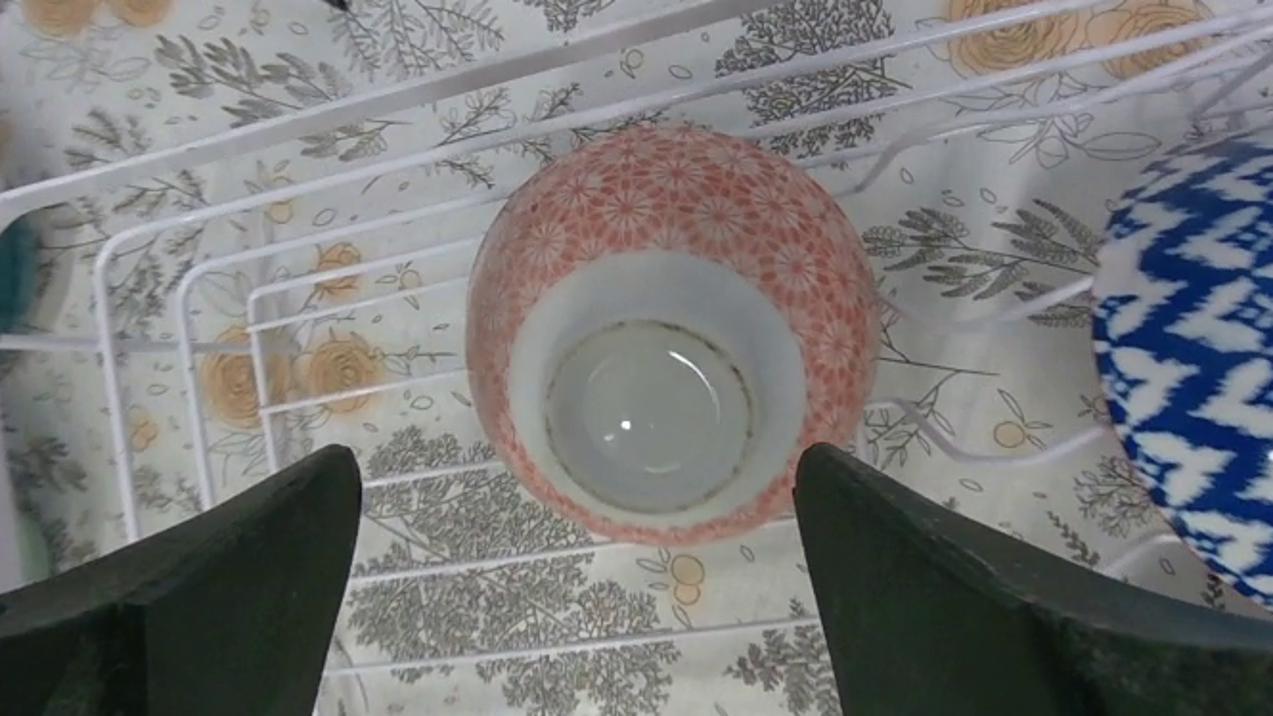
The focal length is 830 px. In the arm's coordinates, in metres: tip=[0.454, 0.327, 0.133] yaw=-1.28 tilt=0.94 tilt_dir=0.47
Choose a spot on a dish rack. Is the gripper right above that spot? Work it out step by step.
Dish rack: at (1268, 35)
Spot straight below the gripper: (616, 449)
Offset right in the image ≈ 0.174 m
Offset up in the image ≈ 0.115 m
Image right, in the arm's axes = (cos(yaw), sin(yaw)) = (cos(-1.28), sin(-1.28)) = (0.287, -0.958)
Image up, in the arm's axes = (-sin(yaw), cos(yaw)) = (0.958, 0.287)
Move = offset right × image right + offset up × image up = 0.174 × (0.287, -0.958) + 0.115 × (0.958, 0.287) = (0.160, -0.134) m
Target = tip + move = (0.454, 0.327) + (0.160, -0.134) = (0.614, 0.193) m
Length of the move = √(0.160² + (-0.134)²) = 0.209 m
Lined up (within 0.02 m)? 0.209 ≥ 0.02, so no
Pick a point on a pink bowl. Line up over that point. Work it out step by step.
Pink bowl: at (670, 313)
Spot straight below the gripper: (616, 449)
Offset right in the image ≈ 0.013 m
Offset up in the image ≈ 0.030 m
Image right, in the arm's axes = (cos(yaw), sin(yaw)) = (cos(-1.28), sin(-1.28)) = (0.287, -0.958)
Image up, in the arm's axes = (-sin(yaw), cos(yaw)) = (0.958, 0.287)
Move = offset right × image right + offset up × image up = 0.013 × (0.287, -0.958) + 0.030 × (0.958, 0.287) = (0.032, -0.004) m
Target = tip + move = (0.454, 0.327) + (0.032, -0.004) = (0.486, 0.323) m
Length of the move = √(0.032² + (-0.004)²) = 0.032 m
Lined up before the move (within 0.02 m)? 0.032 ≥ 0.02, so no
